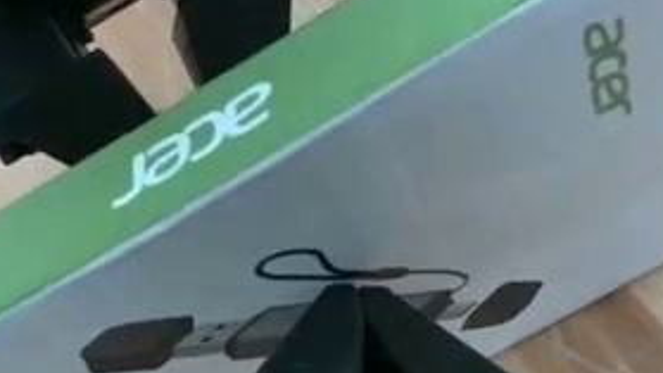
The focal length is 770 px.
Q: How far off is pixel (58, 305) from whoever took this picture? Measure in centimeters.
A: Approximately 9.3 cm
Q: depth of pixel (22, 141)
Measure in centimeters.
A: Approximately 12.7 cm
Q: For this image, determine the depth of pixel (367, 267). Measure in centimeters.
A: Approximately 11.2 cm
Q: Is it more than 5 cm from the camera to pixel (438, 193)? (yes/no)
A: Yes
Q: Find the depth of pixel (48, 203). Measure in centimeters.
A: Approximately 9.8 cm
Q: distance from pixel (48, 203) to pixel (112, 222)? Measure in centimeters.
A: Approximately 1.2 cm
Q: Say the depth of pixel (312, 136). Measure in centimeters.
A: Approximately 8.9 cm
Q: how far away is pixel (112, 222) from the camera in this shot
Measure in centimeters.
A: Approximately 9.2 cm
